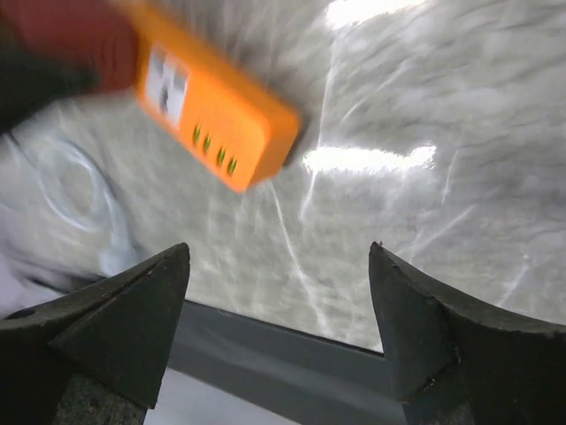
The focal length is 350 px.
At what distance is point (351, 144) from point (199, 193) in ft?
0.471

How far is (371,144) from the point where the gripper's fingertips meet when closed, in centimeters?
8.8

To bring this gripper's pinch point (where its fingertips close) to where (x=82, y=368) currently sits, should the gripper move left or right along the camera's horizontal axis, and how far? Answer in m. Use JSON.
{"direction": "left", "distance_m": 0.040}

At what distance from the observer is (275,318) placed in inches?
11.87

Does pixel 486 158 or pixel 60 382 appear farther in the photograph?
pixel 486 158

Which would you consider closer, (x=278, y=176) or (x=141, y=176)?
(x=278, y=176)

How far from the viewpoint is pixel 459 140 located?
0.170 m

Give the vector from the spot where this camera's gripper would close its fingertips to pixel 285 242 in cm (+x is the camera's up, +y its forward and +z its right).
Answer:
(-0.5, 11.0, 0.2)

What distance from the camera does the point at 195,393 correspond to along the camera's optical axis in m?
0.446

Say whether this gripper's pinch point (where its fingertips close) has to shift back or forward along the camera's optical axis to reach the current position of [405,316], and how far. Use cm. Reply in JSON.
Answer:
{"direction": "back", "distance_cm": 4.9}

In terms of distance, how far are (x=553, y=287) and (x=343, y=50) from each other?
16.2 cm

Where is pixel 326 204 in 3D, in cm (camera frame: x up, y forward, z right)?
(0.4, 22.6, 2.4)

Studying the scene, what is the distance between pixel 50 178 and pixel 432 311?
48.1 cm

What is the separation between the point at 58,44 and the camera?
17.0 centimetres

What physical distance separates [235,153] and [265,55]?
0.063m

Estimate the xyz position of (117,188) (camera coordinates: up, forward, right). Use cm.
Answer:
(2.3, 35.3, -17.7)

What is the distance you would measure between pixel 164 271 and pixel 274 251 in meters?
0.152

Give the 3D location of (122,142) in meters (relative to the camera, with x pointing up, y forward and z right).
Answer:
(0.063, 0.316, -0.153)

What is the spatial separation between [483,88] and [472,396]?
0.139 meters

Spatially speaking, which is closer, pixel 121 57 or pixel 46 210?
pixel 121 57

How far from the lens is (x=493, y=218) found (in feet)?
0.578

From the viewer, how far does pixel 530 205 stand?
0.165 m

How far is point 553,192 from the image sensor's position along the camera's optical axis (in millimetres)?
158

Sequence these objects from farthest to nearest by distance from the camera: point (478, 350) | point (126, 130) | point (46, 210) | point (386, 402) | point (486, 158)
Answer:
point (46, 210), point (126, 130), point (386, 402), point (486, 158), point (478, 350)

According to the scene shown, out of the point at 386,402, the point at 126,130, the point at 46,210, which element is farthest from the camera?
the point at 46,210

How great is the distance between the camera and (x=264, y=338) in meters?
0.318

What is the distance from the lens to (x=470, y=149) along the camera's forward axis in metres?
0.169
